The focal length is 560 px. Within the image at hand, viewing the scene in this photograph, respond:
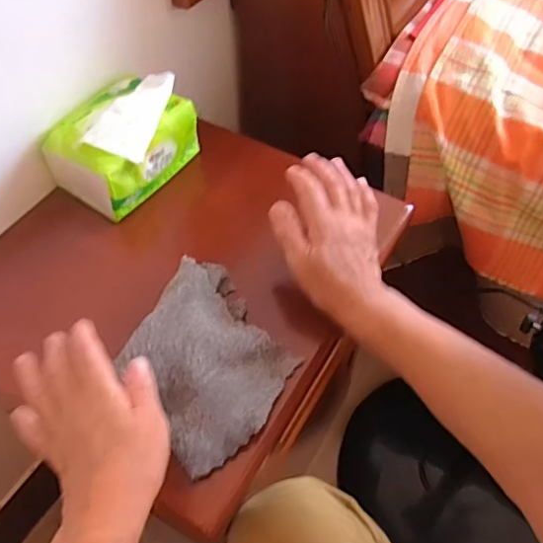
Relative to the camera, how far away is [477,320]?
801 millimetres

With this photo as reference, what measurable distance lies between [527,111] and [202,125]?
0.39m

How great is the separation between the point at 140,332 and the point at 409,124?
0.41 meters

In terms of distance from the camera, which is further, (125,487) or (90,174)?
(90,174)

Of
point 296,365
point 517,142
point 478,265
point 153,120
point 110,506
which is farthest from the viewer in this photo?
point 478,265

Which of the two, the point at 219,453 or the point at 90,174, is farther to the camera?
the point at 90,174

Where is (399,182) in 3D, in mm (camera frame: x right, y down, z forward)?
(163, -114, 703)

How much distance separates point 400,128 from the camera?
0.67 m

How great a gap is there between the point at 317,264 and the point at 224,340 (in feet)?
0.33

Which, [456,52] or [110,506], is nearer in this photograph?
[110,506]

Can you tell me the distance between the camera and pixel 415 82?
65.9cm

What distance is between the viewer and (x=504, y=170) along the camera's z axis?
2.098 feet

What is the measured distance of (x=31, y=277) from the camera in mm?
538

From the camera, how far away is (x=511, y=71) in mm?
686

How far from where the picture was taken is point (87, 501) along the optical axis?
335mm

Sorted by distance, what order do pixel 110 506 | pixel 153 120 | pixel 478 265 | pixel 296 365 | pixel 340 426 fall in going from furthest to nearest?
pixel 340 426, pixel 478 265, pixel 153 120, pixel 296 365, pixel 110 506

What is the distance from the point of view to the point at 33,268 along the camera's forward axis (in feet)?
1.79

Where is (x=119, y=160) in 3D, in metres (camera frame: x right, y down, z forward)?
(-0.144, -0.106, 0.527)

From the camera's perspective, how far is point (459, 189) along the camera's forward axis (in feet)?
2.17

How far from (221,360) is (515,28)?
0.62m

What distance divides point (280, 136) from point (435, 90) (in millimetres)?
439

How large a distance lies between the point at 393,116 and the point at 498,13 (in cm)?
23.9

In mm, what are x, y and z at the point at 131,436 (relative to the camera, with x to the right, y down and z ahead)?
(-90, 106, 362)
